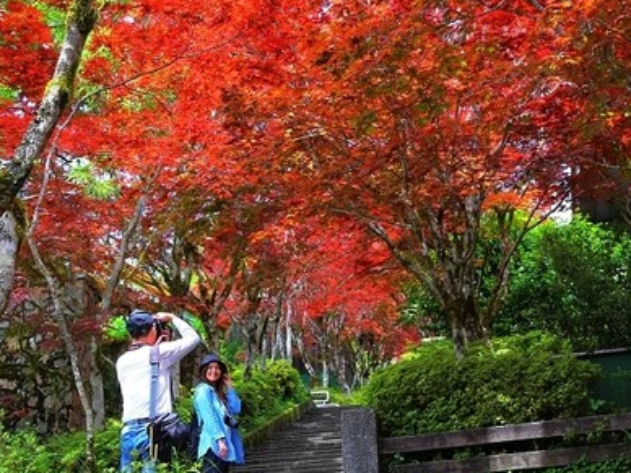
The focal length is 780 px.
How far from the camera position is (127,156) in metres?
11.5

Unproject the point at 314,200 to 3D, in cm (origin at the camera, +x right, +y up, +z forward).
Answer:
(-1, 51, 1098)

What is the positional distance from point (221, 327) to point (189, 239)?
1102cm

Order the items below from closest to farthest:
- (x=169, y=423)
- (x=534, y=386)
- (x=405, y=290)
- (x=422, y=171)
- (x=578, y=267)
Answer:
(x=169, y=423) → (x=534, y=386) → (x=422, y=171) → (x=578, y=267) → (x=405, y=290)

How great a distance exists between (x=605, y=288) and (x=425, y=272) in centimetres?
418

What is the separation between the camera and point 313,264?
2023cm

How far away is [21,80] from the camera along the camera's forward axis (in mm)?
9828

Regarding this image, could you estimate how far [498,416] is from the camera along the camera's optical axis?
29.7 feet

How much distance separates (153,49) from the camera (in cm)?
1024

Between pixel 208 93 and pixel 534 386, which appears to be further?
pixel 208 93

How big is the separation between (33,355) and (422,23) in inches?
467

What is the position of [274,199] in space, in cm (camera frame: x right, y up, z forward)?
(-62, 56, 1161)

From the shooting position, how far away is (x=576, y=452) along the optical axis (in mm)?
8563

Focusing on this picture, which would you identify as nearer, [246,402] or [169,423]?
[169,423]

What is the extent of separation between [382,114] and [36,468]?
590cm

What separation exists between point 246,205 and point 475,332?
3.84 meters

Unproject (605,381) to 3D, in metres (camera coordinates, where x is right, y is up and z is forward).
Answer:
(3.66, -1.82, 9.86)

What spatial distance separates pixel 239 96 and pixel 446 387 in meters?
4.76

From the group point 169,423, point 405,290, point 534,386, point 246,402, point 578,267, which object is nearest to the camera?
point 169,423

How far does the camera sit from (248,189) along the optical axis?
11291 mm

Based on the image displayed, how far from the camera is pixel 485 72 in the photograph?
9.03m

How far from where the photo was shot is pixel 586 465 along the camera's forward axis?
8.55 m
